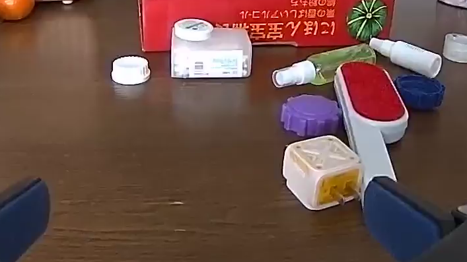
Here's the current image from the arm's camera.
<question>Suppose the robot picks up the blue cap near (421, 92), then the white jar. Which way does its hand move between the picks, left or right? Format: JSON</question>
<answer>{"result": "left"}</answer>
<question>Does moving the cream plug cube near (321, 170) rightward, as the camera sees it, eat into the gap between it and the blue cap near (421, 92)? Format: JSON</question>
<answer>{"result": "yes"}</answer>
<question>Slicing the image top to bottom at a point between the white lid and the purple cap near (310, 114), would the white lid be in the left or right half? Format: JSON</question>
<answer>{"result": "left"}</answer>
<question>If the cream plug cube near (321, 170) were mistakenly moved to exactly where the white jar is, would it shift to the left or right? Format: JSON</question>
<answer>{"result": "left"}</answer>
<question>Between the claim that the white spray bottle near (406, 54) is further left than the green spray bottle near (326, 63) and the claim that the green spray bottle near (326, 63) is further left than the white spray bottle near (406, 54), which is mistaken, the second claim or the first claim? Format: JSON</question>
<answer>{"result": "the first claim"}</answer>
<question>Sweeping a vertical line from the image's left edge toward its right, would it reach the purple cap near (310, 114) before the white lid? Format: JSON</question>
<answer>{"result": "no"}</answer>
